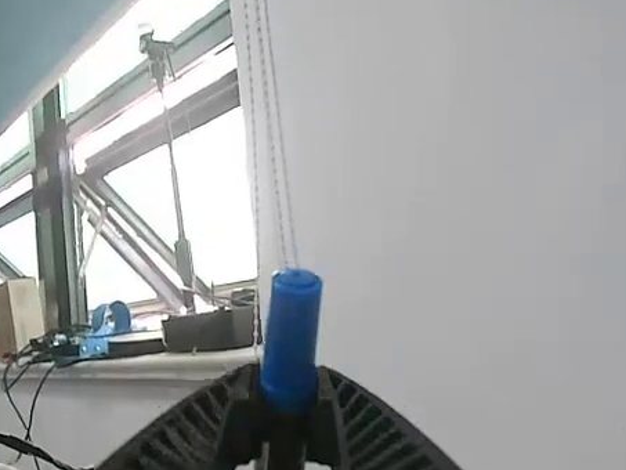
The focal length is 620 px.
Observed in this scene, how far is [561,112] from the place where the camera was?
46.7cm

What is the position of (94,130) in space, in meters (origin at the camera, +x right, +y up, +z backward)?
(-0.477, 0.228, -1.388)

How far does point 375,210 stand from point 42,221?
1.216m

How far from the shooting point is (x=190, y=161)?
112.2 centimetres

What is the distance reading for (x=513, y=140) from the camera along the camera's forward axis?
0.493 metres

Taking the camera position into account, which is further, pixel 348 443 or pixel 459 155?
pixel 459 155

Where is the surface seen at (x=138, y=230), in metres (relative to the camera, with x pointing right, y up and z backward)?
(-0.344, 0.009, -1.244)

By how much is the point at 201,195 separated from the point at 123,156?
0.293 metres

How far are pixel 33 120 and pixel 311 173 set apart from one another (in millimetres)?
1220

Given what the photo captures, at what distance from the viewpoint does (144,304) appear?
1232 millimetres

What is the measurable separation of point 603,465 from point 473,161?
0.822 feet

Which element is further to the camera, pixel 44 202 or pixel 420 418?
pixel 44 202

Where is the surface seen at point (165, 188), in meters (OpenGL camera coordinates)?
(-0.277, 0.087, -1.178)

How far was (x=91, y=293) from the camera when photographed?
55.06 inches

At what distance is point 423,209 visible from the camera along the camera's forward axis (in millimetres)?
553

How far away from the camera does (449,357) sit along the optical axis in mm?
527

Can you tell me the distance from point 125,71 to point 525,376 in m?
1.074

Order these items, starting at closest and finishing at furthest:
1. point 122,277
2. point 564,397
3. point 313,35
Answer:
point 564,397, point 313,35, point 122,277

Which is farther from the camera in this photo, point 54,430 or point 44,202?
point 44,202

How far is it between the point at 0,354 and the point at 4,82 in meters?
0.628

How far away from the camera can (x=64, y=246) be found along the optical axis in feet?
4.947

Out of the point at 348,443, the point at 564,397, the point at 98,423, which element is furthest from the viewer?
the point at 98,423

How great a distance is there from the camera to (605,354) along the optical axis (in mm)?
434
